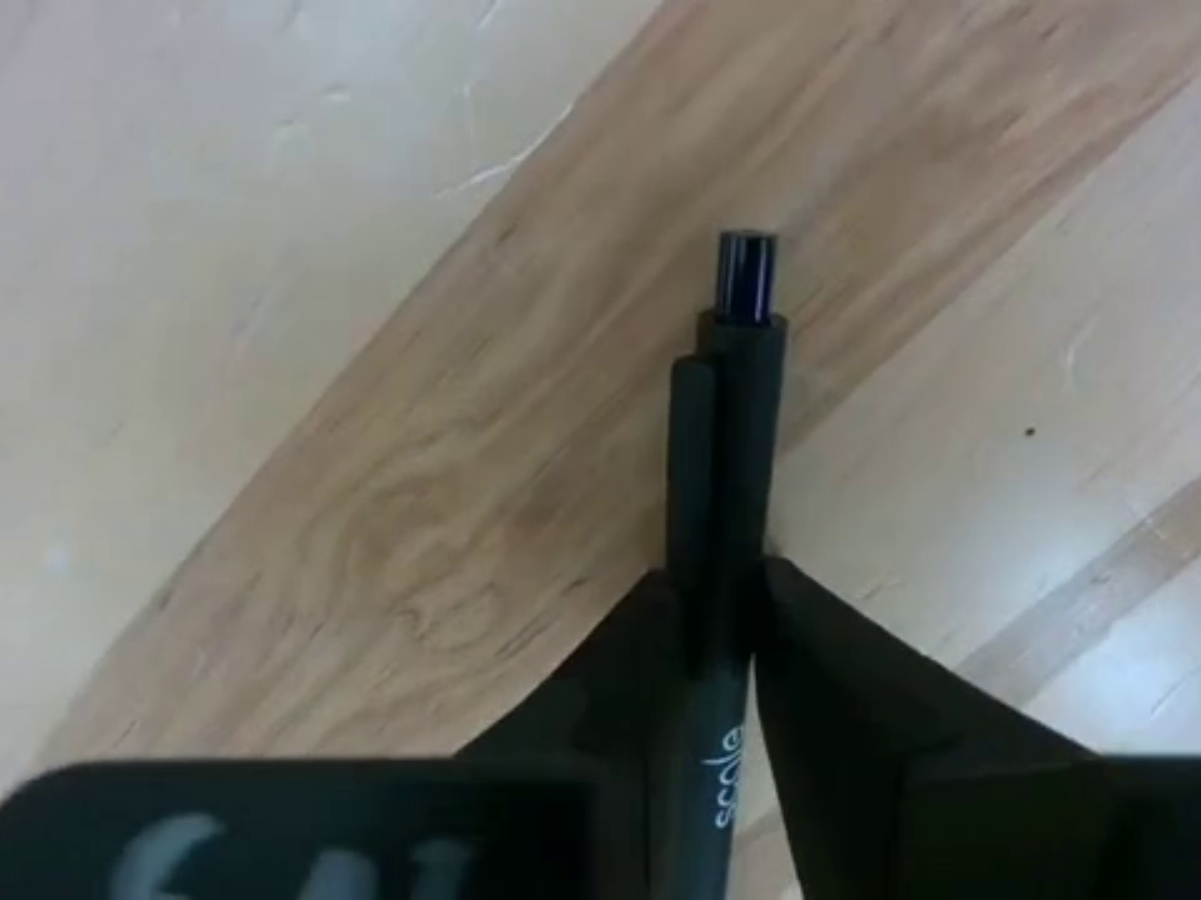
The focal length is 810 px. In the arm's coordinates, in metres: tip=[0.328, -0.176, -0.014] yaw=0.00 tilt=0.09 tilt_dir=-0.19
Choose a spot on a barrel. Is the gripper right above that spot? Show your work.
Barrel: pixel (711, 588)
Going straight down, the gripper lands at: (713, 599)
Offset right in the picture ≈ -0.002 m
Offset up in the picture ≈ 0.008 m
Picture right, in the arm's axes = (cos(yaw), sin(yaw)) = (cos(0.00), sin(0.00)) = (1.000, 0.000)
Picture up, in the arm's axes = (-sin(yaw), cos(yaw)) = (0.000, 1.000)
Move = offset right × picture right + offset up × picture up = -0.002 × (1.000, 0.000) + 0.008 × (0.000, 1.000) = (-0.002, 0.008) m
Target = tip + move = (0.328, -0.176) + (-0.002, 0.008) = (0.326, -0.168) m
Length of the move = √((-0.002)² + 0.008²) = 0.008 m
Lined up (within 0.02 m)? 0.008 < 0.02, so yes
